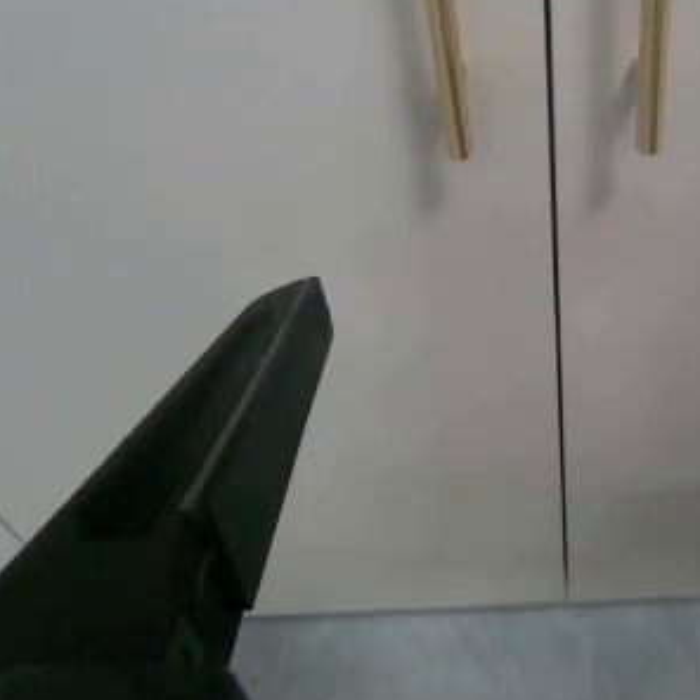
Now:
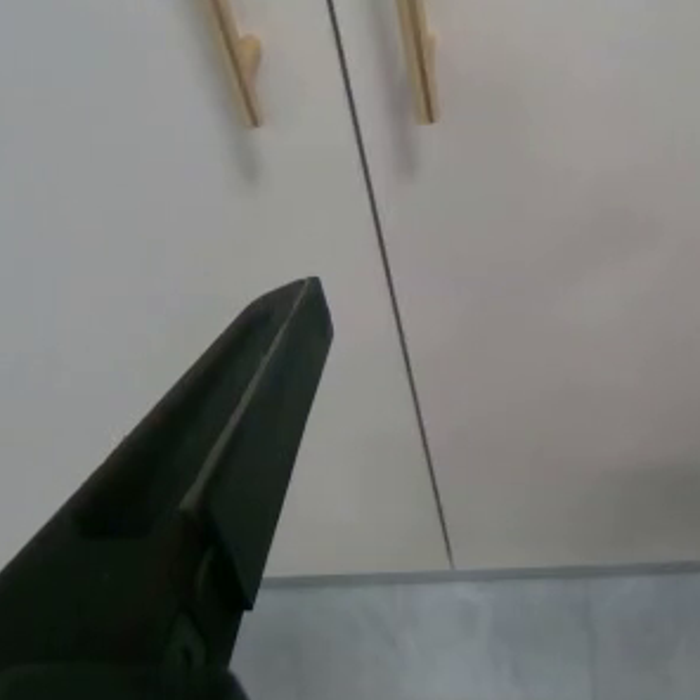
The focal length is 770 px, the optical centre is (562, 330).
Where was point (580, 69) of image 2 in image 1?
out of view
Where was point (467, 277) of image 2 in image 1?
[651, 316]
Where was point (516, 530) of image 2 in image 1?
[643, 563]
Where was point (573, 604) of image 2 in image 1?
[676, 630]
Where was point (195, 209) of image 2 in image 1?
[384, 251]
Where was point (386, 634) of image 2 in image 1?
[488, 665]
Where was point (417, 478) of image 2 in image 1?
[554, 515]
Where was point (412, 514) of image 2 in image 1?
[542, 549]
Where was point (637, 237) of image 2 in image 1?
out of view
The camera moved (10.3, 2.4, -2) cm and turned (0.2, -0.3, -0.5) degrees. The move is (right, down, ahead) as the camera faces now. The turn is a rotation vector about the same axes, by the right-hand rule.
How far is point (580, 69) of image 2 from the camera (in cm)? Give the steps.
Match in image 1: out of view, so can't triangulate
Estimated depth: about 34.5 cm
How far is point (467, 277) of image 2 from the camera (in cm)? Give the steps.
Match in image 1: (651, 316)
Lens distortion: small
Without the rotation = (651, 316) rotated by (-0.2, 0.3, 0.5) degrees = (655, 319)
Disparity in x = 655 - 467 = 188 px
Pixels from centre = 655 - 562 = 93 px
Depth = (focal length * move right - pixels from centre * move ahead) / disparity = (770 * 10.3 - 93 * (-2)) / 188 = (7931 - (-186)) / 188 = 8117 / 188 = 43.2 cm
